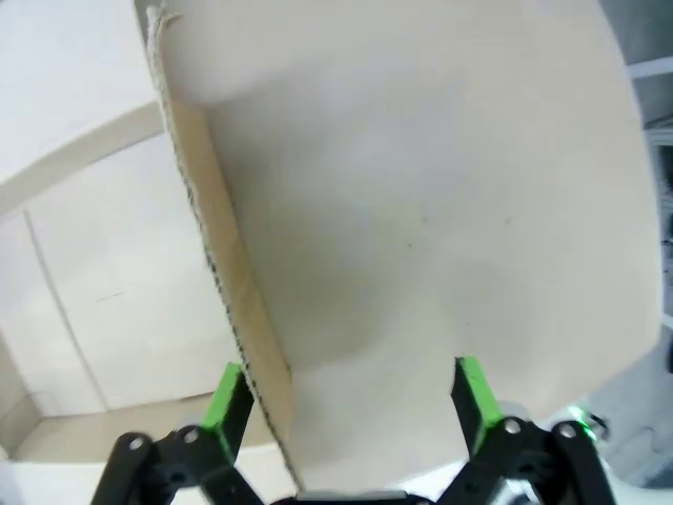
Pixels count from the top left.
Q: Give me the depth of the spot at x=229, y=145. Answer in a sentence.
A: The distance between the lens and the spot at x=229, y=145 is 11.9 inches.
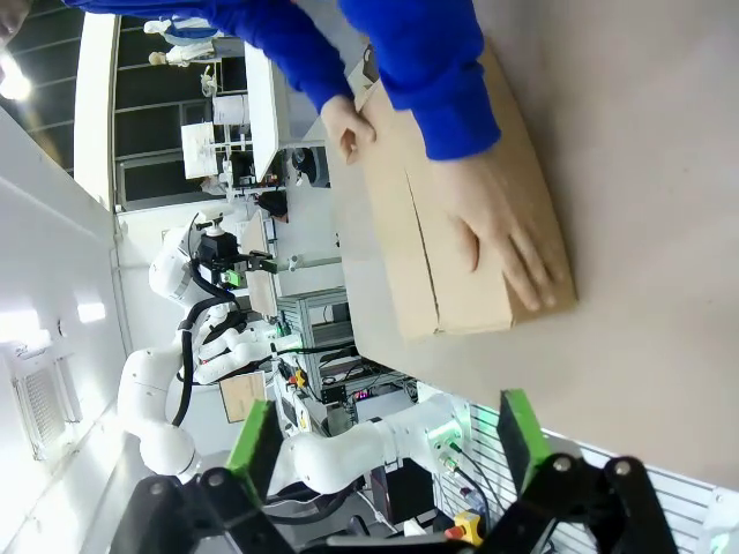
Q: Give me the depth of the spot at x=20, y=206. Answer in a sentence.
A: The distance between the lens and the spot at x=20, y=206 is 78.8 inches.
